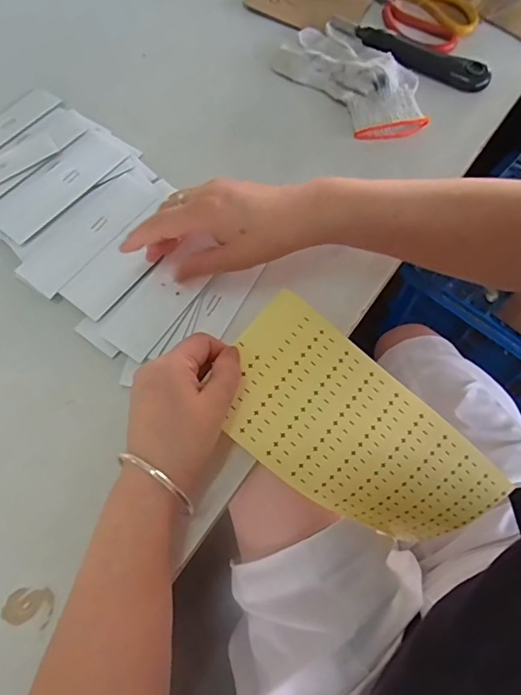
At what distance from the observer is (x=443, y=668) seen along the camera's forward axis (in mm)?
280

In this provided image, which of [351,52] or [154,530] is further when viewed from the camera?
[351,52]

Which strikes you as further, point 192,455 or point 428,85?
point 428,85

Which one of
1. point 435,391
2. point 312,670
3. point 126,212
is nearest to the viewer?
point 312,670

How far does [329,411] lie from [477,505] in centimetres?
15.3

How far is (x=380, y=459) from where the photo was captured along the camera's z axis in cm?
36.0

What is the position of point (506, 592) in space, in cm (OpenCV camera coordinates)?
(15.3, 15.3, 29.8)

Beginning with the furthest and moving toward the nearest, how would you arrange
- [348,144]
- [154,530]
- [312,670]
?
[348,144] → [312,670] → [154,530]

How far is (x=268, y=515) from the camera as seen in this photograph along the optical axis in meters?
0.381

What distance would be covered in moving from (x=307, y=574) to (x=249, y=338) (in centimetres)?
18.7

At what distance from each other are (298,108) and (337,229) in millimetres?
227

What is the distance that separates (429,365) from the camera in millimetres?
591

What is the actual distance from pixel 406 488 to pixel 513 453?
0.741ft

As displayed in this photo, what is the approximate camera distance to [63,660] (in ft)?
0.851

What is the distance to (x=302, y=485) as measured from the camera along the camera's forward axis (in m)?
0.351

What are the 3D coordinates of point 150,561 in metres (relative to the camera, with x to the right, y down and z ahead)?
(-0.066, 0.128, 0.285)

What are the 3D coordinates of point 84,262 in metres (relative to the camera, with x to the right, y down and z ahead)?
(-0.153, -0.074, 0.415)

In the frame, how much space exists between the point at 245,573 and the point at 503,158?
982 mm

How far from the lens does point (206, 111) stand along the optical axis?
0.515 m

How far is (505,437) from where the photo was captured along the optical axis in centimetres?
54.4

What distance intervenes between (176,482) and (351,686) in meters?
0.226

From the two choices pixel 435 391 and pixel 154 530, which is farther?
pixel 435 391

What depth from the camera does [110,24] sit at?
67.0 centimetres
